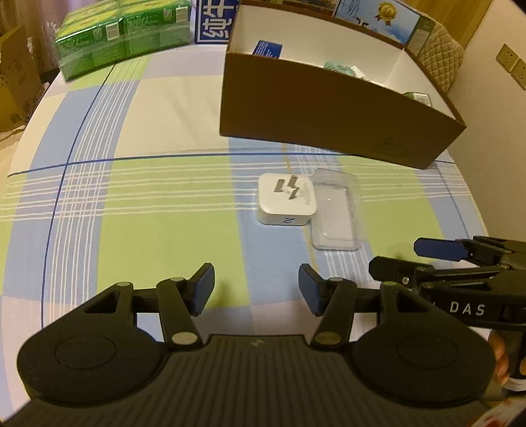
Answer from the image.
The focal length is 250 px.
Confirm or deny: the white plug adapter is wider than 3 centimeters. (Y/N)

Y

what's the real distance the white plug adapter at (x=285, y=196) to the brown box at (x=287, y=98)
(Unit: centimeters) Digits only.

10.6

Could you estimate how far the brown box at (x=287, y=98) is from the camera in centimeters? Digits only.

24.4

